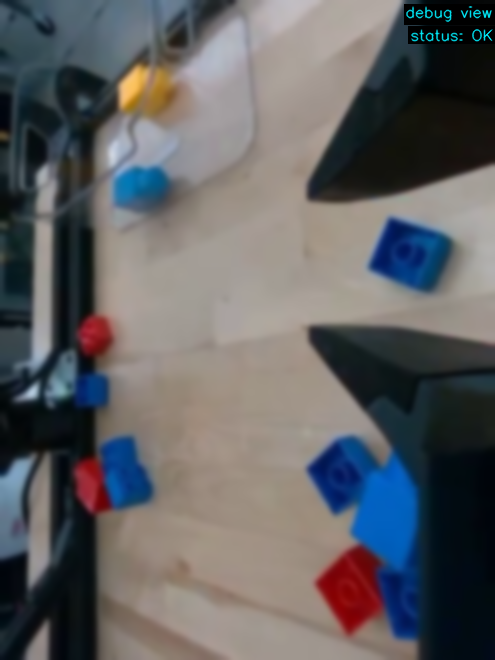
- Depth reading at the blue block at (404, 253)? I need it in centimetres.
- 24.4cm
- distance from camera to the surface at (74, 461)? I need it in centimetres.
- 49.8cm
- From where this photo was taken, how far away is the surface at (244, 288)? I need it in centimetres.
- 35.3cm
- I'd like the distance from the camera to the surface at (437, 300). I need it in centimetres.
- 24.4cm
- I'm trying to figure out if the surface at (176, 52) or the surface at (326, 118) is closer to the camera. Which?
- The surface at (326, 118)
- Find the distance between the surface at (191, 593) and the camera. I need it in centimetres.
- 37.6cm
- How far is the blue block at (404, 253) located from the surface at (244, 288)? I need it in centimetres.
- 14.1cm
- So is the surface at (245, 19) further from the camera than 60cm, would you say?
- No
